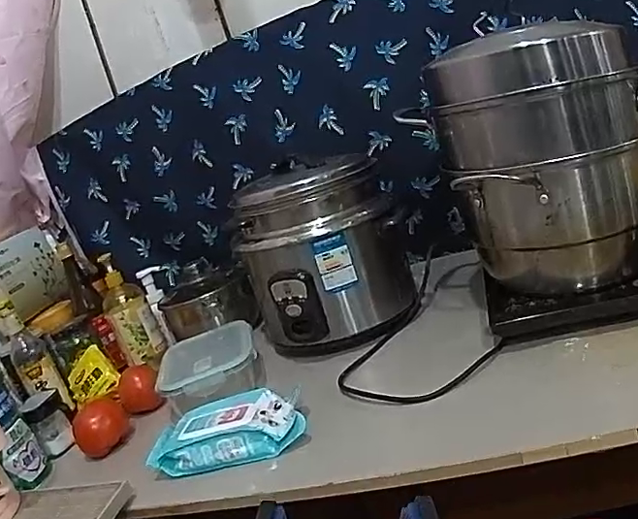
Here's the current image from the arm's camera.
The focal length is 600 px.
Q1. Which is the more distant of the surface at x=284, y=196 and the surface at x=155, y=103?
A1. The surface at x=155, y=103.

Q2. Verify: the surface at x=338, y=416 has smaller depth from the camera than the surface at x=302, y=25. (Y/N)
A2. Y.

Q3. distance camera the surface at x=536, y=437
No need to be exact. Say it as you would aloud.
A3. Five hundred thirty millimetres.

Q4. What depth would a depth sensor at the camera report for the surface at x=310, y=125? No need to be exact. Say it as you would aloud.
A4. One thousand seventy-six millimetres.

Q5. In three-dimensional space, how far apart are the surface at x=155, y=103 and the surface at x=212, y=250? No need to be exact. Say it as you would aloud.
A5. Three hundred twenty-eight millimetres.

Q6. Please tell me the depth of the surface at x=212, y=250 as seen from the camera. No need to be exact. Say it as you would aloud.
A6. One thousand two hundred thirty-nine millimetres.

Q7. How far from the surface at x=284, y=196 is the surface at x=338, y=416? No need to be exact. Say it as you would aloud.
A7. Three hundred twenty millimetres.

